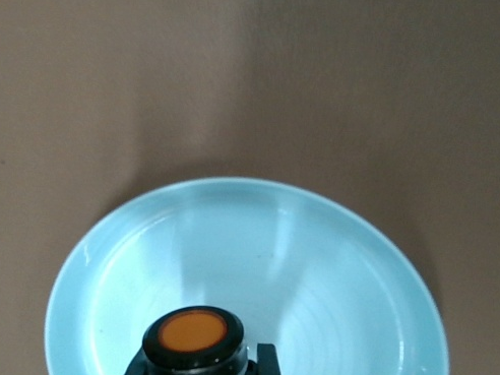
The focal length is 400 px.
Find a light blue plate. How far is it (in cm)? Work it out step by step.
Position in the image: (317, 286)
Edges: (56, 283), (439, 318)
Size in pixels = sqrt((439 - 56)^2 + (318 - 283)^2) = 385 px
True size: about 16.8 cm
Distance from the camera = focal length * true size / size in pixels = 400 * 16.8 / 385 = 17.5 cm
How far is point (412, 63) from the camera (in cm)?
15.2
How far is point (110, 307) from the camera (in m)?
0.191
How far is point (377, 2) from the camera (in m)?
0.148
